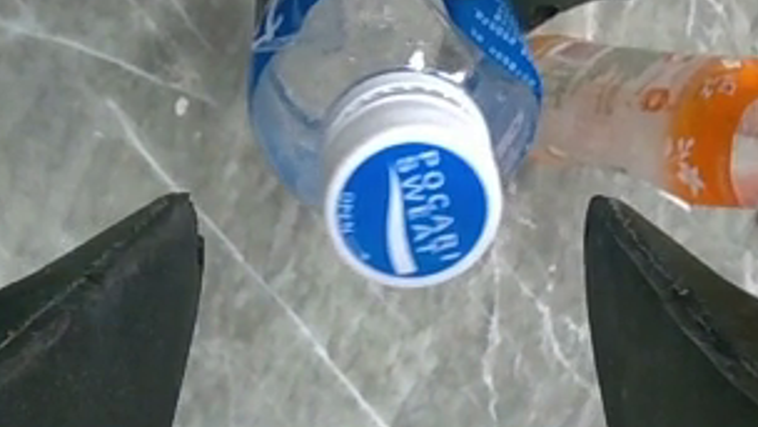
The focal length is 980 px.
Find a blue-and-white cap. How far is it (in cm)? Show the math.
Pixel: (407, 156)
Edges: (413, 73), (413, 285)
Size in pixels = 285 - 73 = 212 px
Real size ≈ 3.6 cm
Distance = focal length × real size / size in pixels = 980 × 3.6 / 212 = 16.6 cm
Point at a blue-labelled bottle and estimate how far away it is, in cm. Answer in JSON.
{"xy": [395, 93], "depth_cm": 16.4}
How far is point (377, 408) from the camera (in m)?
0.512
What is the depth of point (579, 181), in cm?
54.5
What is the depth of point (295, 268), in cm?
48.1
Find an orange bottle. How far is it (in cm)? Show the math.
Pixel: (716, 131)
Edges: (709, 204), (726, 61)
Size in pixels = √((726 - 709)² + (204 - 61)²) = 144 px
Real size ≈ 5.5 cm
Distance = focal length × real size / size in pixels = 980 × 5.5 / 144 = 37.4 cm
